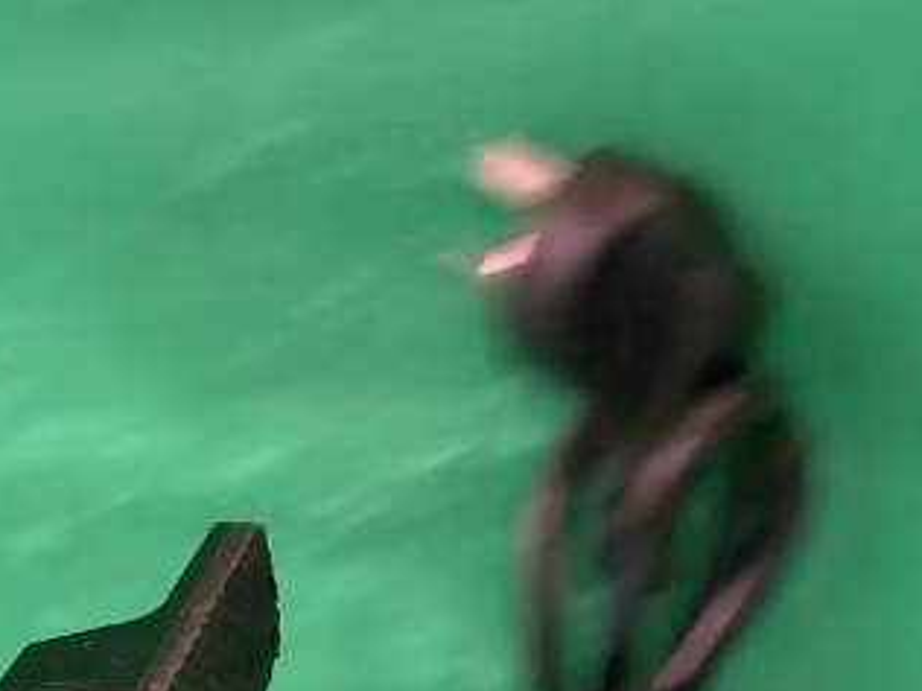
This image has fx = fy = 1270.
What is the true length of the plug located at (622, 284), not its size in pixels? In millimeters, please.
58
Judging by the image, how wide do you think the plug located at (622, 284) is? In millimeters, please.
41
